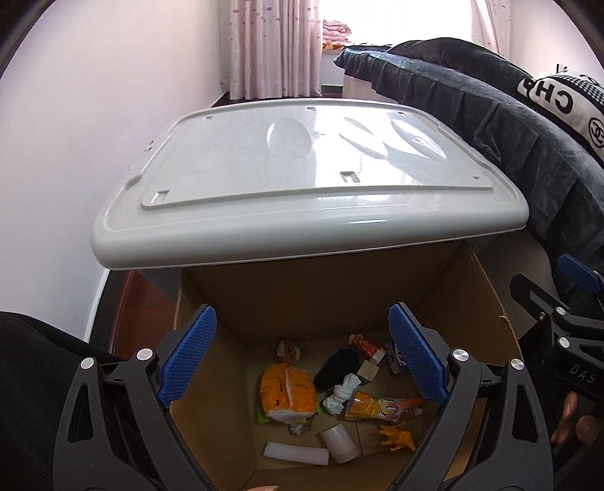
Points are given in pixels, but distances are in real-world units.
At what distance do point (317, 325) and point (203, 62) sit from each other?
164.7cm

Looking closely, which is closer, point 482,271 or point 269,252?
point 269,252

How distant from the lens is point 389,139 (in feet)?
1.124

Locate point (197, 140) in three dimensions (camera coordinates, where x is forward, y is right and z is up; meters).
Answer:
(0.341, -0.185, 0.183)

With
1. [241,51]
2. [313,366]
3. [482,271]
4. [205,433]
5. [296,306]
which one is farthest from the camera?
[241,51]

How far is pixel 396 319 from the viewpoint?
0.102 metres

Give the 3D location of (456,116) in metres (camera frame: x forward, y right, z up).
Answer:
(0.391, 0.353, 0.303)

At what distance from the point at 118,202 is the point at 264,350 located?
378mm

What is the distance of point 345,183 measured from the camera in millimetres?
246

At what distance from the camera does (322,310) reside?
1.116ft

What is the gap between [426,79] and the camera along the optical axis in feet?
1.511

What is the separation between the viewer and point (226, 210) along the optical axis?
0.715ft

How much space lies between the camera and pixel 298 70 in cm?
153.6

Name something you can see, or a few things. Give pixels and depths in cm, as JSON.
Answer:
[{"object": "orange bag", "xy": [288, 393], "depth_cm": 32.9}, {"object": "cardboard box", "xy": [487, 301], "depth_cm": 21.6}]

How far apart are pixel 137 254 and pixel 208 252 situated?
78 millimetres

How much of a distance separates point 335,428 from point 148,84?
1.183m

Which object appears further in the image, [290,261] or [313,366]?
[313,366]

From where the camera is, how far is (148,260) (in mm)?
184
